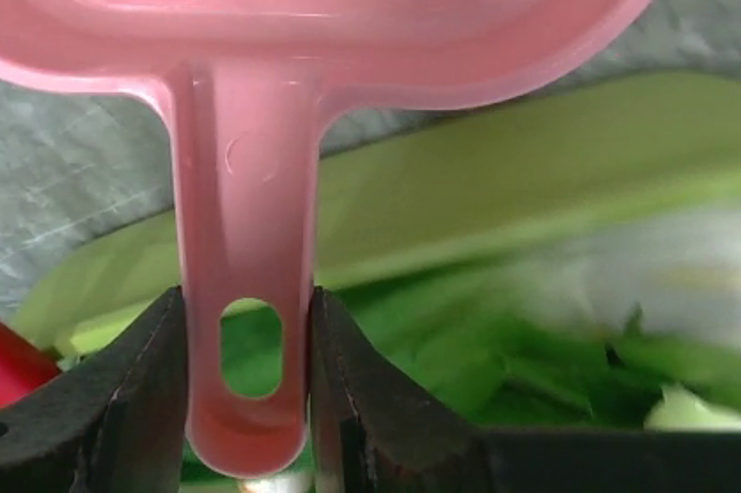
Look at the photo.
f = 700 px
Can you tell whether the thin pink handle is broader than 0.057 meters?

Nope.

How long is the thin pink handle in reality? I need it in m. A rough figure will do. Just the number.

0.08

